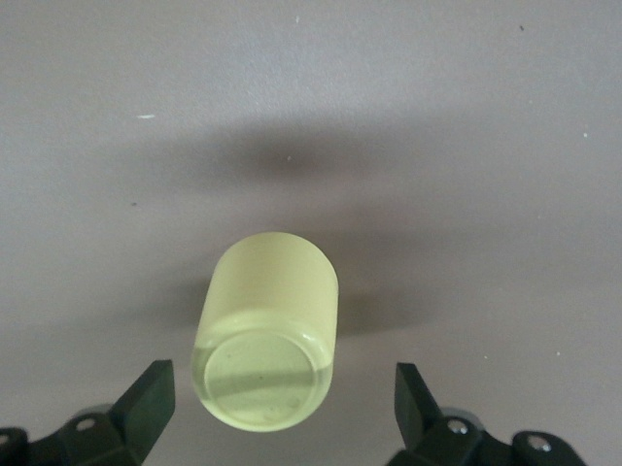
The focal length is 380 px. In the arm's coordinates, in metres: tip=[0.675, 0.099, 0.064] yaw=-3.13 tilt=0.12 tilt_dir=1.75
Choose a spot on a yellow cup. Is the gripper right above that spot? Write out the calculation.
Yellow cup: at (268, 330)
Where the gripper would land: (288, 371)
Error right in the image ≈ -0.006 m
Error up in the image ≈ 0.030 m
Image right, in the arm's axes = (cos(yaw), sin(yaw)) = (cos(-3.13), sin(-3.13)) = (-1.000, -0.012)
Image up, in the arm's axes = (-sin(yaw), cos(yaw)) = (0.012, -1.000)
Move = error right × image right + error up × image up = -0.006 × (-1.000, -0.012) + 0.030 × (0.012, -1.000) = (0.006, -0.030) m
Goal = tip + move = (0.675, 0.099) + (0.006, -0.030) = (0.681, 0.069) m
Length of the move = √(0.006² + (-0.030)²) = 0.031 m
Lined up (within 0.02 m)? 0.031 ≥ 0.02, so no
